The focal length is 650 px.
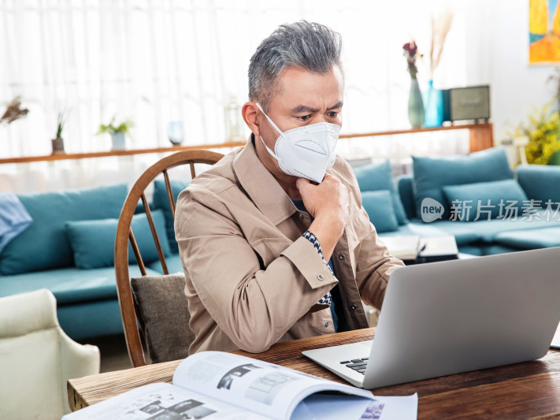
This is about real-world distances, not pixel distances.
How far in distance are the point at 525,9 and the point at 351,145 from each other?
6.04 ft

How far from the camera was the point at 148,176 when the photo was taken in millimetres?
1495

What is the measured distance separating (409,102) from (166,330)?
144 inches

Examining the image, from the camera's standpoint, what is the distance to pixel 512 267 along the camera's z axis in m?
0.77

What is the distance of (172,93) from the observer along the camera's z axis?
432cm

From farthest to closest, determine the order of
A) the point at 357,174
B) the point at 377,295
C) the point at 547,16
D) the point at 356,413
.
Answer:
the point at 547,16
the point at 357,174
the point at 377,295
the point at 356,413

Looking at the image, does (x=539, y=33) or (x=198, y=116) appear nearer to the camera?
(x=198, y=116)

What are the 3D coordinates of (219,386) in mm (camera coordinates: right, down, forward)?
(-72, 210, 767)

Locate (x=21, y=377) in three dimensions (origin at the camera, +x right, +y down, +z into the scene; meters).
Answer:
(-0.72, 0.47, 1.80)

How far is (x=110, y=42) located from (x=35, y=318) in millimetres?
2753

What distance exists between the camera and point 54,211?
3.57m

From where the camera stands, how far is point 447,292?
2.48 ft

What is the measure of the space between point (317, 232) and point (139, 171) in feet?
10.7

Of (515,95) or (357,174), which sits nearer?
(357,174)

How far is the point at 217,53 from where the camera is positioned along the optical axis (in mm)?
4395

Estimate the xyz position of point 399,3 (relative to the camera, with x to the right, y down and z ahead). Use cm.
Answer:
(89, -154, 481)

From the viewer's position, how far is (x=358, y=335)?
1.06 metres

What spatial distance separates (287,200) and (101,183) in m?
3.11

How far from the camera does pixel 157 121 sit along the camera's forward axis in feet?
14.0

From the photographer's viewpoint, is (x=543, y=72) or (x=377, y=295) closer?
(x=377, y=295)

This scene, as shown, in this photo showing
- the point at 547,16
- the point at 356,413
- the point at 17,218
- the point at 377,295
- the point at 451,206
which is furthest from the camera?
the point at 547,16

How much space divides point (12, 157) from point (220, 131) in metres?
1.34

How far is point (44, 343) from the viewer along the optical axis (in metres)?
1.86
